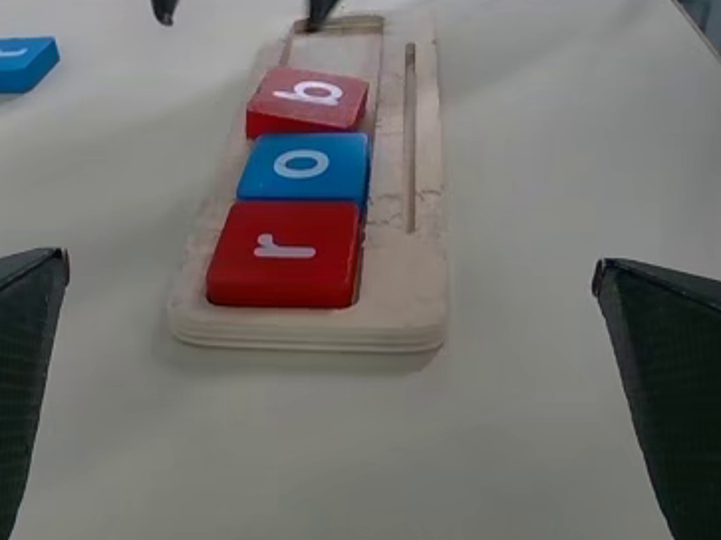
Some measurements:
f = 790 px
- estimated 3D distance, the spot at (302, 88) to the spot at (694, 409): 16 cm
- the spot at (302, 88) depth estimate: 23 cm
- camera-to-spot at (277, 360) distance: 16 cm
